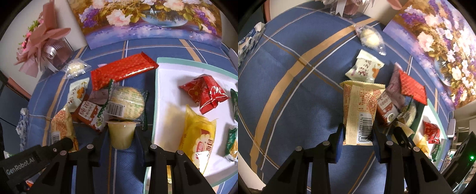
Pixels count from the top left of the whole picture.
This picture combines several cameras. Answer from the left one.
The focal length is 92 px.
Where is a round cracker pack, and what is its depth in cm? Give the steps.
Pixel: (128, 101)
Edge pixels: (109, 100), (144, 104)
Apparent size = √((144 - 109)² + (104 - 100)²) = 35 px
Real size ≈ 5.2 cm
Distance from the camera = focal length × real size / apparent size = 92 × 5.2 / 35 = 13.7 cm
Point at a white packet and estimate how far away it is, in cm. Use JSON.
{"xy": [78, 92], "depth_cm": 19.2}
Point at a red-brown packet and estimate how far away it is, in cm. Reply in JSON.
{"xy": [91, 114], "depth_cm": 15.0}
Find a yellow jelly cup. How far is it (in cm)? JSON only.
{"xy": [121, 134], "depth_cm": 10.7}
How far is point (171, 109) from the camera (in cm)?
13.4
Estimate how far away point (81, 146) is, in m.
0.154
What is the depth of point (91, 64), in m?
0.259
